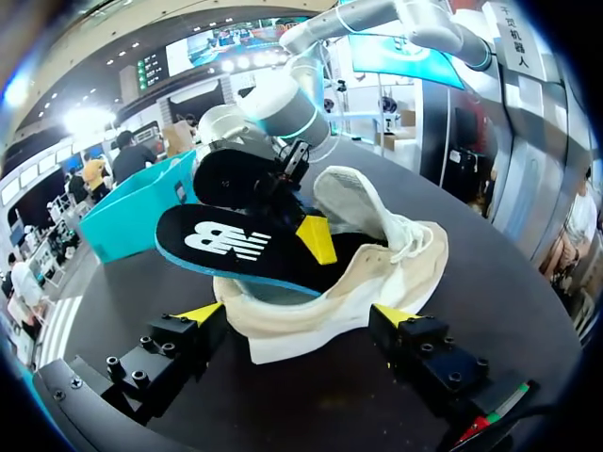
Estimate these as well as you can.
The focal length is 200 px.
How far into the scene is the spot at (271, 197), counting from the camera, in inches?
7.6

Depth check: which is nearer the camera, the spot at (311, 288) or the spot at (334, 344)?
spot at (311, 288)

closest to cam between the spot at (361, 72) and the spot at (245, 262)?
spot at (245, 262)

